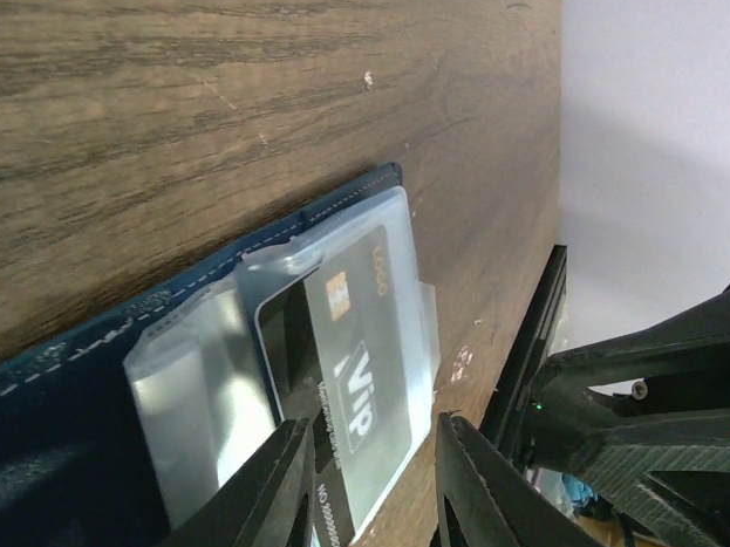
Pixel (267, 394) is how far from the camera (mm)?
The camera is 101 mm from pixel (267, 394).
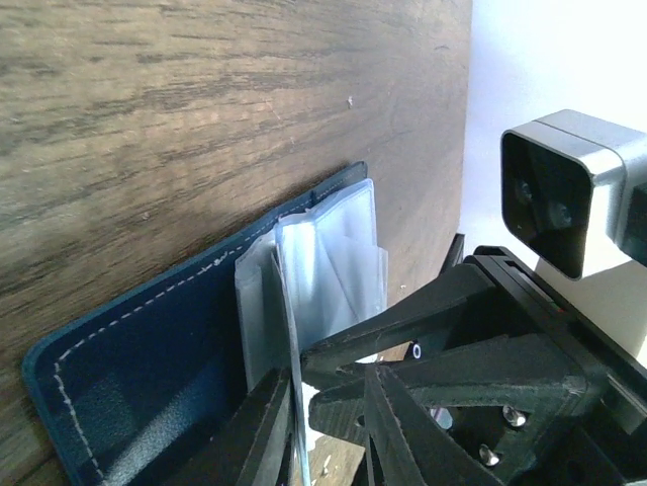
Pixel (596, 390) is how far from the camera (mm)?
The camera is 117 mm from pixel (596, 390).
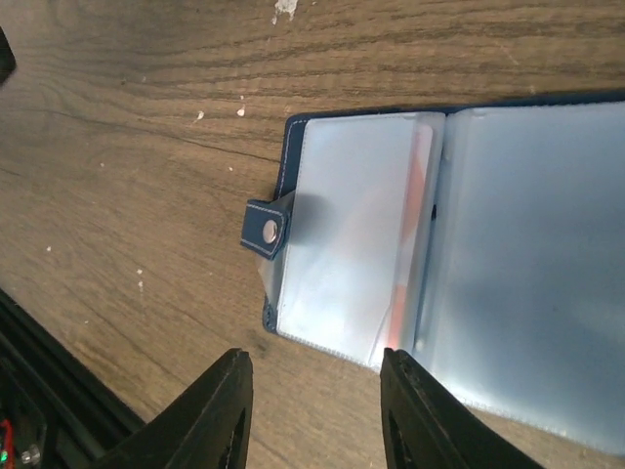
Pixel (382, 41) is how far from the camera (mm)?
The camera is 158 mm from pixel (382, 41).
